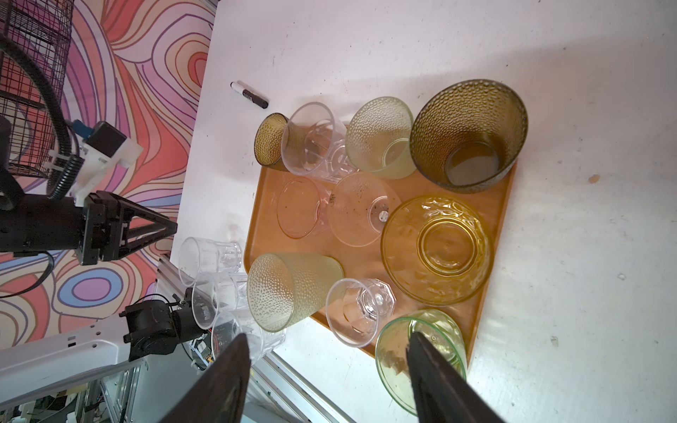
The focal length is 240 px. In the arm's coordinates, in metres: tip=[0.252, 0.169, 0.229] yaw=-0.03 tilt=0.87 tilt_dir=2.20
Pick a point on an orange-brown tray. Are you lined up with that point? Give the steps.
Orange-brown tray: at (360, 262)
Where the gripper would land if it went straight down: (410, 299)
Offset right in the image ≈ -0.091 m
Offset up in the image ≈ 0.025 m
Image right, in the arm's axes = (cos(yaw), sin(yaw)) = (cos(-0.03), sin(-0.03)) = (1.000, -0.030)
Image up, in the arm's axes = (-sin(yaw), cos(yaw)) = (0.030, 1.000)
Move = offset right · image right + offset up · image up = -0.091 · (1.000, -0.030) + 0.025 · (0.030, 1.000) = (-0.090, 0.028) m
Target = tip + move = (0.252, 0.169) + (-0.090, 0.028) = (0.162, 0.197) m
Length of the move = √((-0.090)² + 0.028²) = 0.094 m
Lined up (within 0.02 m)? 0.094 ≥ 0.02, so no
